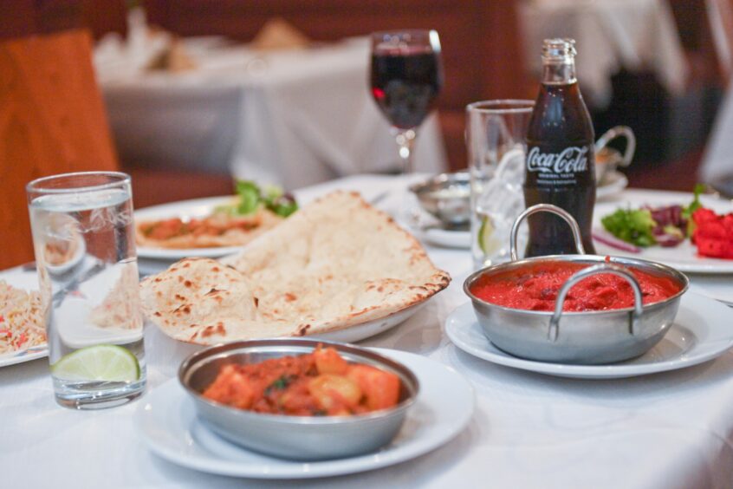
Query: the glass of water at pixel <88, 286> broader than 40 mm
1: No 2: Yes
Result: 2
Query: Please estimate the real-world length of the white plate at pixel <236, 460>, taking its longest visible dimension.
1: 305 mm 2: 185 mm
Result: 2
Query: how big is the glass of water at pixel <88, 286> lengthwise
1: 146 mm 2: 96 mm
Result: 1
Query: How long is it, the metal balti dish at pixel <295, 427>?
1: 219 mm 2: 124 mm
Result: 2
